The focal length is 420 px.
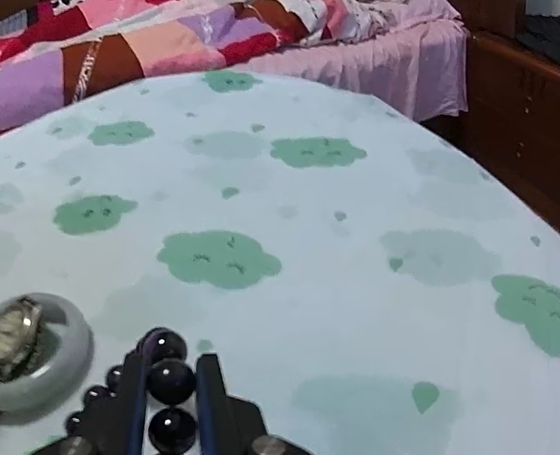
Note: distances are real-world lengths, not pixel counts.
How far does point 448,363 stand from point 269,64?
0.93 meters

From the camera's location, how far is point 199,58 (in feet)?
3.03

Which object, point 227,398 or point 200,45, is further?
point 200,45

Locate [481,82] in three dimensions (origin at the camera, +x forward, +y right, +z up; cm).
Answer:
(121.8, 68.9, 46.9)

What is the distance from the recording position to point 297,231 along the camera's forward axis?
24.4 centimetres

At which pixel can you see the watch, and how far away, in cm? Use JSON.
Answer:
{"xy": [14, 335], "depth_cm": 16.8}

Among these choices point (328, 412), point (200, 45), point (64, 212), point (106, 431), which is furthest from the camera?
point (200, 45)

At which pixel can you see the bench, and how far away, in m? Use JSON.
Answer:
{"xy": [316, 239], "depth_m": 0.237}

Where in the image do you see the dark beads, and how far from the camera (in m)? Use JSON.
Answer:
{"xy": [172, 428], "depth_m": 0.103}

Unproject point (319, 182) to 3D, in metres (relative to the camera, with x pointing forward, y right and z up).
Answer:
(0.279, 0.027, 0.030)

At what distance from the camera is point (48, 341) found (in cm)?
16.9

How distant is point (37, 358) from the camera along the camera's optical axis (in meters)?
0.16

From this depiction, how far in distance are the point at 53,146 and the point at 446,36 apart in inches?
48.63

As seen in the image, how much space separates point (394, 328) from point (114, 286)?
0.15 metres

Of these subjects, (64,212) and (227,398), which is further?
(64,212)

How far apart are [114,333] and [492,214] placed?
22.7cm

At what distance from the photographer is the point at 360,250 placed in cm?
22.8

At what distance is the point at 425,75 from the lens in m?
1.17

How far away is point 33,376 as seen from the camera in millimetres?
152

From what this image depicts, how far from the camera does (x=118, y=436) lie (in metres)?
0.08

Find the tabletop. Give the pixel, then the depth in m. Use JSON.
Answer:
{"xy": [316, 273], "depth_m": 0.217}
